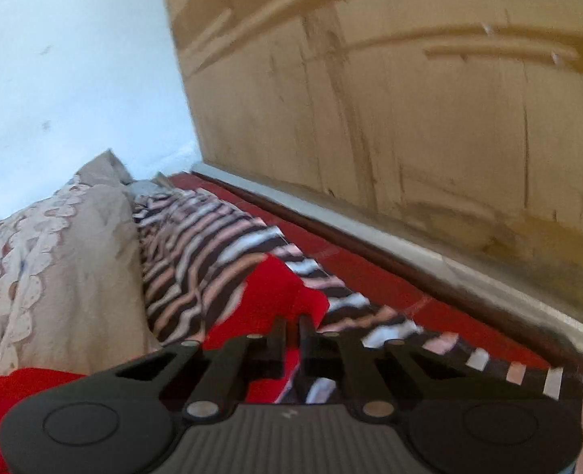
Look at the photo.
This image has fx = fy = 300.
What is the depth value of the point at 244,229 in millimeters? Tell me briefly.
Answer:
About 289 mm.
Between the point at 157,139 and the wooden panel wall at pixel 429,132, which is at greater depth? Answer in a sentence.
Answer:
It's the point at 157,139.
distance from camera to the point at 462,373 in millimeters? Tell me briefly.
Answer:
Roughly 64 mm from the viewpoint.
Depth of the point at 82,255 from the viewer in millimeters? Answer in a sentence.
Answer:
It's roughly 283 mm from the lens.
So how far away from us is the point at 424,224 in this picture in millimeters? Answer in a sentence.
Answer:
I'd say 375 mm.
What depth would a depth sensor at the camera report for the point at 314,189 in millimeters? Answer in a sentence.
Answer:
That's 582 mm.
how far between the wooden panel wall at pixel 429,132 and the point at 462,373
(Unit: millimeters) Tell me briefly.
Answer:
roughly 314 mm
